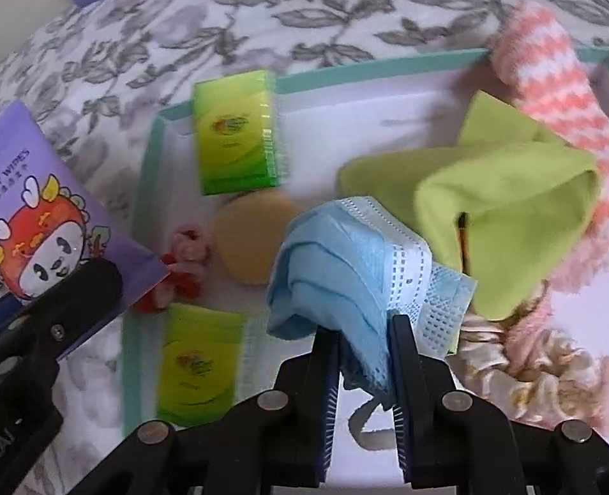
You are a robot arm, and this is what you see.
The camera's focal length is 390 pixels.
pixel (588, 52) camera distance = 161 millimetres.
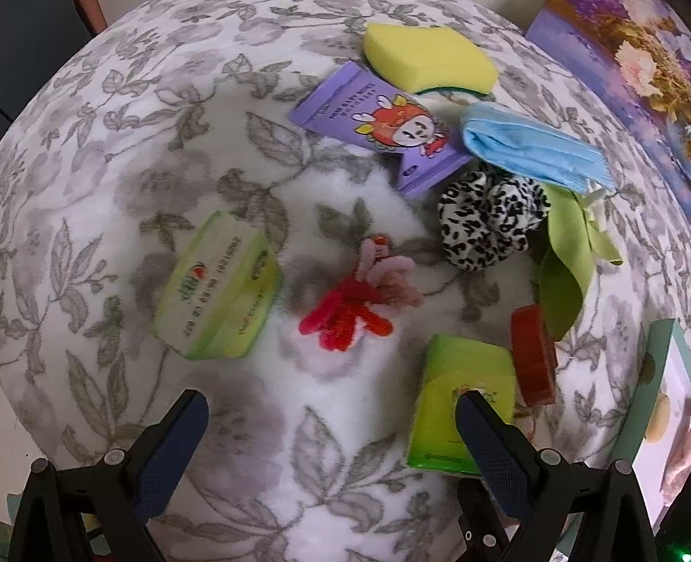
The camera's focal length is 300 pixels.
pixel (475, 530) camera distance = 94 millimetres.
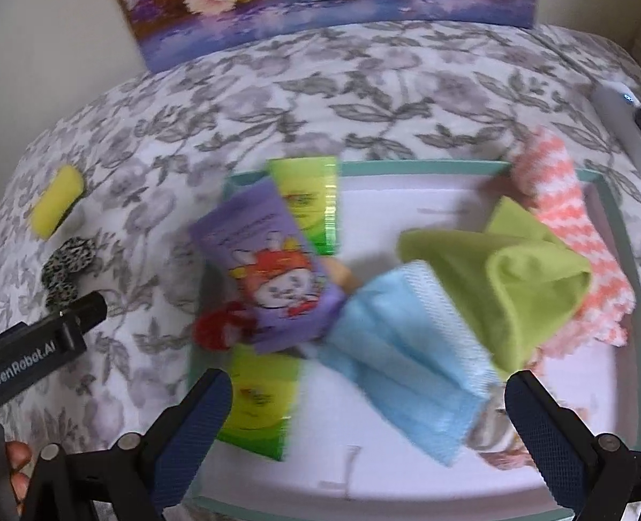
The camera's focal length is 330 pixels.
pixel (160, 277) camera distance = 259 millimetres.
